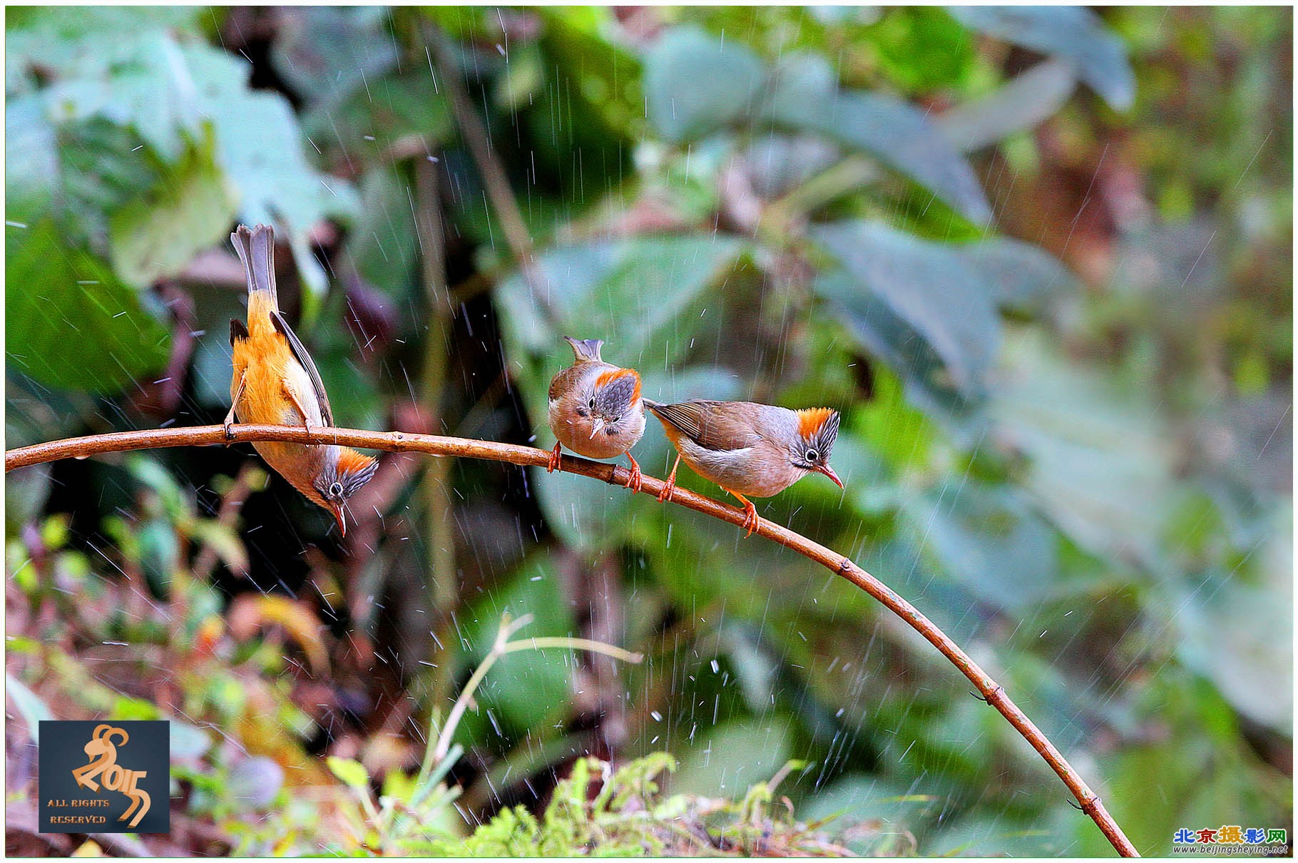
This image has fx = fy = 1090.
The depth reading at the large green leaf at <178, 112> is 51.0 cm.
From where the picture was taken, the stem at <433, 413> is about 61.1 cm away.
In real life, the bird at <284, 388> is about 11.2 cm long.
